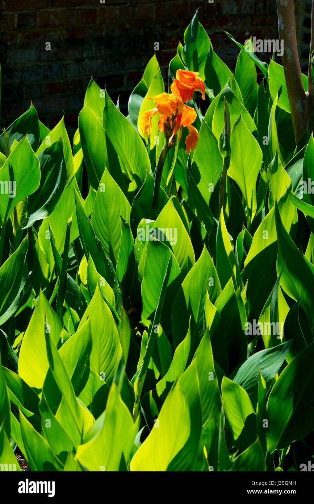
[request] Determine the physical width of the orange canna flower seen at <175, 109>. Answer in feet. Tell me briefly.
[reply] About 0.5 feet.
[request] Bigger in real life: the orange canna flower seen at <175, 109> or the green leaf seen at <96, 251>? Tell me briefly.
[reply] The green leaf comes out bigger.
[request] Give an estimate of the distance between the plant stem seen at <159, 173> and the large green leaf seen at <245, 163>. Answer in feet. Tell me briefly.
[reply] I'd say 1.0 feet.
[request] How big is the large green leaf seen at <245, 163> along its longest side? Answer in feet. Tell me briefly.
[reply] Approximately 1.2 feet.
